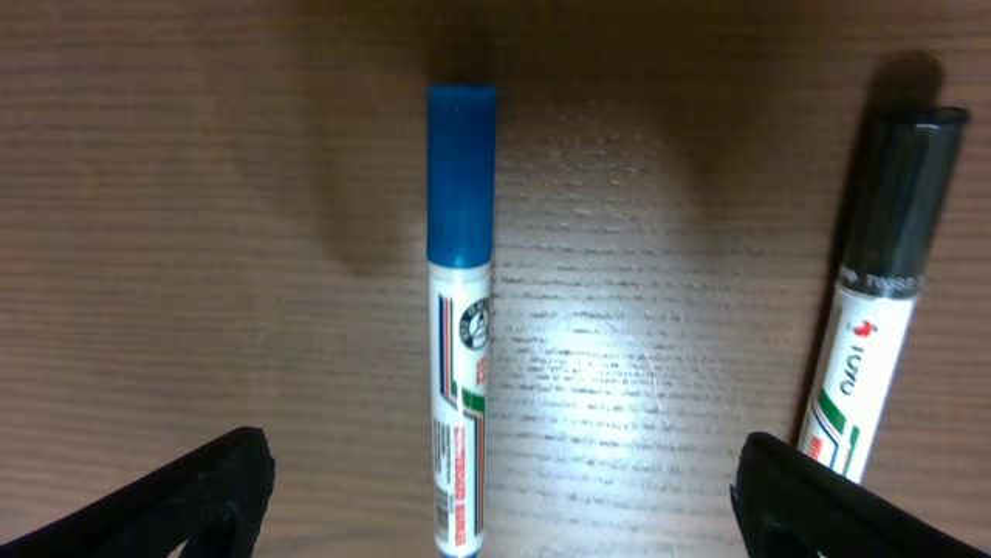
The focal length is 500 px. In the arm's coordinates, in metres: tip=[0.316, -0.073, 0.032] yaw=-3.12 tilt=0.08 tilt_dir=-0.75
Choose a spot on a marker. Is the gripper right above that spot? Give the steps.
Marker: at (903, 185)
Where the gripper would land: (506, 340)
Error right in the image ≈ 0.081 m
Error up in the image ≈ 0.048 m
Image right, in the arm's axes = (cos(yaw), sin(yaw)) = (cos(-3.12), sin(-3.12)) = (-1.000, -0.022)
Image up, in the arm's axes = (-sin(yaw), cos(yaw)) = (0.022, -1.000)
Move = error right × image right + error up × image up = 0.081 × (-1.000, -0.022) + 0.048 × (0.022, -1.000) = (-0.080, -0.050) m
New position = tip + move = (0.316, -0.073) + (-0.080, -0.050) = (0.236, -0.123) m
Length of the move = √((-0.080)² + (-0.050)²) = 0.094 m
Lined up (within 0.02 m)? 0.094 ≥ 0.02, so no
